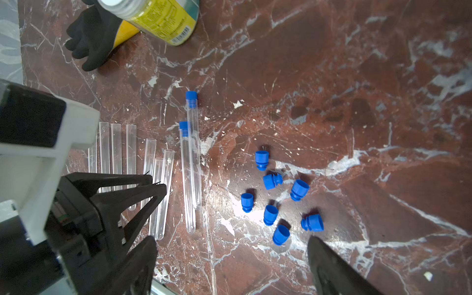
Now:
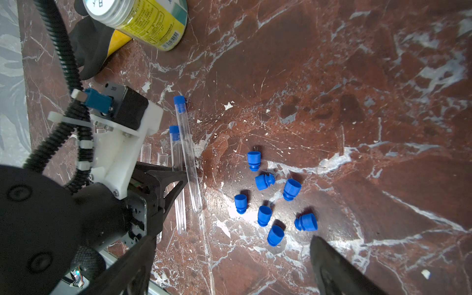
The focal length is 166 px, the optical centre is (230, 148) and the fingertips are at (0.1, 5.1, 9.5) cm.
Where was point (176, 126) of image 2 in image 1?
[184, 122]
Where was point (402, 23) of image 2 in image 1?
[417, 30]
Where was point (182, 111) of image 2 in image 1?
[193, 107]
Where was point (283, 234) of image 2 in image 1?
[288, 233]
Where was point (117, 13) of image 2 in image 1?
[131, 5]
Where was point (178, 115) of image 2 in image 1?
[188, 111]
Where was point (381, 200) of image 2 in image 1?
[388, 203]
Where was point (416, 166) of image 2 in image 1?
[424, 172]
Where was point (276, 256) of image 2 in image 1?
[281, 255]
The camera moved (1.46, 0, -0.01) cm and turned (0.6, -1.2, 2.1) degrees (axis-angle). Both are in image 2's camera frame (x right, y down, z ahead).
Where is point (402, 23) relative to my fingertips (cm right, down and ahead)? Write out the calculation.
Match in image 1: (417, 30)
Lens distortion: small
Corrected for the turn = (417, 30) rotated by (-0.6, 1.2, -2.1) degrees = (419, 23)
Disparity in x = 419 - 402 = 17 px
Pixels from centre = 419 - 230 = 189 px
Depth = (focal length * move right - pixels from centre * move ahead) / disparity = (166 * 1.46 - 189 * (-0.01)) / 17 = (242.36 - (-1.89)) / 17 = 244.25 / 17 = 14.4 cm
Right of the camera ≈ 15.0 cm
Down from the camera ≈ -10.1 cm
From the fingertips = (right, down, depth) - fingertips = (15.0, -10.1, 14.4) - (0.1, 5.1, 9.5) = (14.9, -15.2, 4.9) cm
Between the fingers? no
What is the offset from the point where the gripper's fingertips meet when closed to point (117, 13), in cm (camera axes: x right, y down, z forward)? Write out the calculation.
Match in image 1: (131, 5)
Lens distortion: small
Corrected for the turn = (131, 5) rotated by (-0.6, 1.2, -2.1) degrees = (131, 13)
Disparity in x = 131 - 117 = 14 px
Pixels from centre = 131 - 230 = -99 px
Depth = (focal length * move right - pixels from centre * move ahead) / disparity = (166 * 1.46 - (-99) * (-0.01)) / 14 = (242.36 - 0.99) / 14 = 241.37 / 14 = 17.2 cm
Right of the camera ≈ -11.7 cm
Down from the camera ≈ -13.1 cm
From the fingertips = (right, down, depth) - fingertips = (-11.7, -13.1, 17.2) - (0.1, 5.1, 9.5) = (-11.8, -18.2, 7.7) cm
Between the fingers? no
